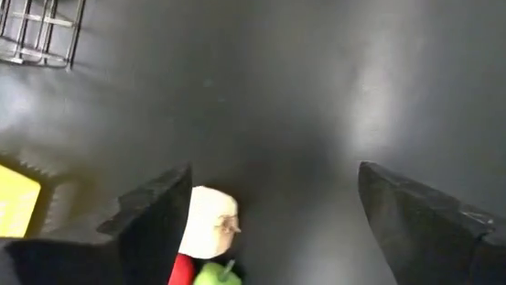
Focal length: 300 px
Q1. What move in the plane at right angles to the fingers makes the tool tip face the red pepper head-on in mm? Format: JSON Count left and down as positive.
A1. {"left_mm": 53, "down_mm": 99}

Q2. find the forward offset of the red pepper from the fingertips along the tool axis
Use mm. Format: JSON
A2. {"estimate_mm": 49}

